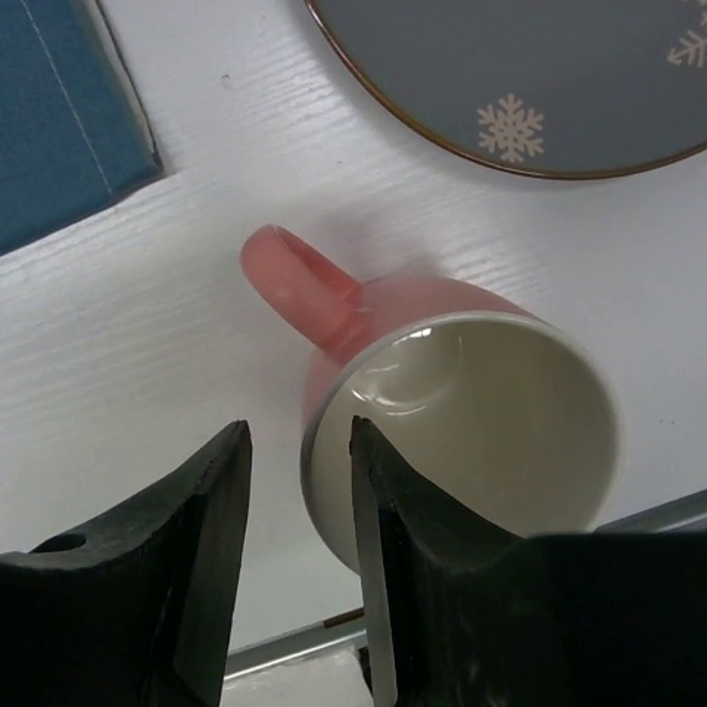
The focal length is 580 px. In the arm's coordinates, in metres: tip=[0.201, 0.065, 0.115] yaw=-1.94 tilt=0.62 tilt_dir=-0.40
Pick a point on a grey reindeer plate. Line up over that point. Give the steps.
Grey reindeer plate: at (569, 89)
Where the gripper would land: (303, 347)
Gap right in the image ~ 0.096 m
Gap up in the image ~ 0.096 m
Image right, in the arm's axes = (cos(yaw), sin(yaw)) = (cos(-1.94), sin(-1.94)) = (-0.361, -0.933)
Image up, in the arm's axes = (-sin(yaw), cos(yaw)) = (0.933, -0.361)
Move = gap right * image right + gap up * image up = 0.096 * (-0.361, -0.933) + 0.096 * (0.933, -0.361) = (0.055, -0.124) m
New position = tip + move = (0.201, 0.065) + (0.055, -0.124) = (0.256, -0.059) m
Length of the move = sqrt(0.055**2 + (-0.124)**2) = 0.136 m
Lined up before the move (within 0.02 m)? 0.136 >= 0.02, so no
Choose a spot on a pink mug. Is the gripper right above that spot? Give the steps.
Pink mug: at (489, 401)
Where the gripper would land: (303, 347)
Gap right in the image ~ 0.068 m
Gap up in the image ~ -0.015 m
Image right, in the arm's axes = (cos(yaw), sin(yaw)) = (cos(-1.94), sin(-1.94)) = (-0.361, -0.933)
Image up, in the arm's axes = (-sin(yaw), cos(yaw)) = (0.933, -0.361)
Move = gap right * image right + gap up * image up = 0.068 * (-0.361, -0.933) + (-0.015) * (0.933, -0.361) = (-0.039, -0.058) m
New position = tip + move = (0.201, 0.065) + (-0.039, -0.058) = (0.162, 0.007) m
Length of the move = sqrt((-0.039)**2 + (-0.058)**2) = 0.070 m
Lined up (within 0.02 m)? 0.070 >= 0.02, so no
